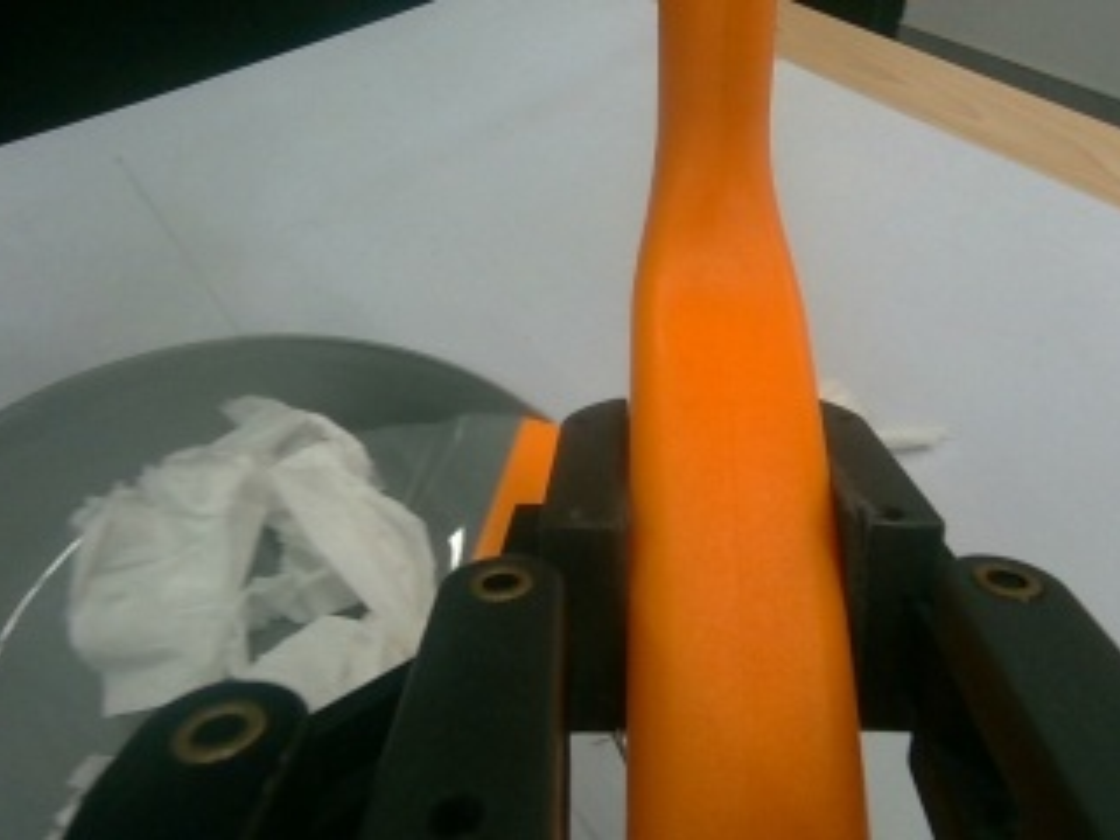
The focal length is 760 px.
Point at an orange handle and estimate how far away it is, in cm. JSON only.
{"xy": [747, 747], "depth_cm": 6.9}
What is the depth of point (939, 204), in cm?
31.2
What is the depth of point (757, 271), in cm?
10.7
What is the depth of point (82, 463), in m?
0.20
